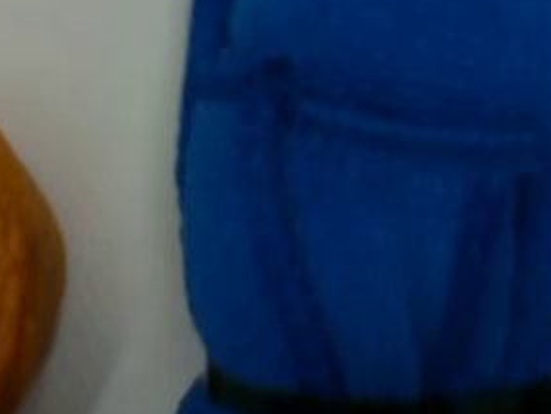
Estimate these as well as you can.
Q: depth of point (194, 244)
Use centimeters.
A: 15.1 cm
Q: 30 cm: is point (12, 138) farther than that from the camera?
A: no
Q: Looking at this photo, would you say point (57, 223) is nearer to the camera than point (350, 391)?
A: no
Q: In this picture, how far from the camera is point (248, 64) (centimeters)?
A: 14.3 cm
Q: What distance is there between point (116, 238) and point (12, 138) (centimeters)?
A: 2.7 cm
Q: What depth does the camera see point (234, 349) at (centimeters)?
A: 14.6 cm
